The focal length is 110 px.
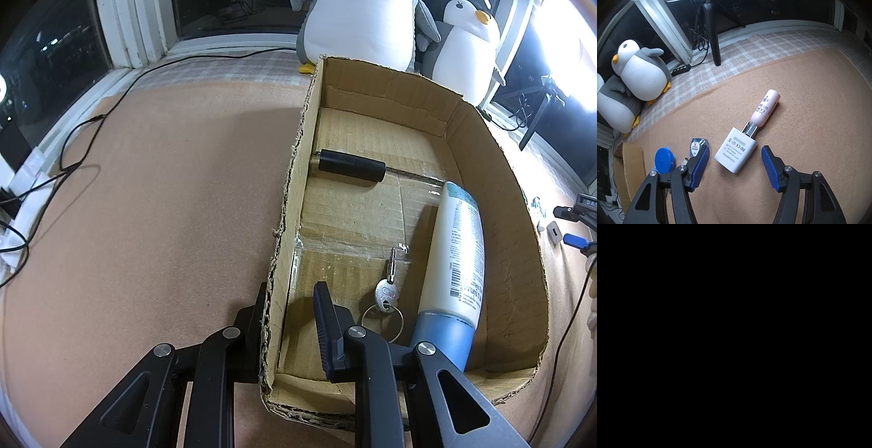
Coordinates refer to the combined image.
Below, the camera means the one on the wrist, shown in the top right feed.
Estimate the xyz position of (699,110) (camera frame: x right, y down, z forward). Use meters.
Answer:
(-0.064, -0.016, 0.184)

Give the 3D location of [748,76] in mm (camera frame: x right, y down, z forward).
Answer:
(25, -79, 186)

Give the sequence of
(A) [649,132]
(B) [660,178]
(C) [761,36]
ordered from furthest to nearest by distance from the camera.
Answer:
(C) [761,36] → (A) [649,132] → (B) [660,178]

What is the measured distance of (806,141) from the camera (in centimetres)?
12.2

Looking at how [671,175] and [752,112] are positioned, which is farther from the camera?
[752,112]

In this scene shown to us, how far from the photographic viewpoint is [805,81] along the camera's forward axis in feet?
0.509

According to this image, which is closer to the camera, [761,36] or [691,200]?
[691,200]

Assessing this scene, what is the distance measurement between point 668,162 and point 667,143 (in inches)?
1.86

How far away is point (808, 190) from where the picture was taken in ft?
0.178

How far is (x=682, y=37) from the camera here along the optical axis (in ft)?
0.658

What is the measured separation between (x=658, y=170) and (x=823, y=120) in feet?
0.965

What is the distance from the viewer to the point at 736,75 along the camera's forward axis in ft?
0.634

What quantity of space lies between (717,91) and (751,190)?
0.174 meters

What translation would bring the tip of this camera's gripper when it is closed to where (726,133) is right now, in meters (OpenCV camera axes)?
(-0.014, -0.015, 0.026)

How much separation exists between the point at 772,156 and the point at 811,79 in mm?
167

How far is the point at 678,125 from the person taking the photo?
0.185m

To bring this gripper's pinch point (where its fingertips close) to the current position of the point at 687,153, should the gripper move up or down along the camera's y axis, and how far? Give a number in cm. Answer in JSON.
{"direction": "down", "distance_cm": 1.9}

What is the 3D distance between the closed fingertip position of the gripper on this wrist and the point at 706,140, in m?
0.050

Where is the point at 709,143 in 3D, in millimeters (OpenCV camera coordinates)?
(-38, 36, 156)

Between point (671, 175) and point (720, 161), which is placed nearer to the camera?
point (671, 175)

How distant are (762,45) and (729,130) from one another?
23.7 cm

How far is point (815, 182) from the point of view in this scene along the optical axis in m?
0.052

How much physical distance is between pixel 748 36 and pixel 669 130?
33.9cm

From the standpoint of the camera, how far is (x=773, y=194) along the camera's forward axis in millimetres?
108

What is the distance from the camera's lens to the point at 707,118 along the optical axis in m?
0.174

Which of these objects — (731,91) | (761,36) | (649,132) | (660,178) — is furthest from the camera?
(761,36)

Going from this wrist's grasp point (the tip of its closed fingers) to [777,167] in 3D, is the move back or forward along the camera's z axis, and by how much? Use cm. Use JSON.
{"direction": "back", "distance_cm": 5.2}
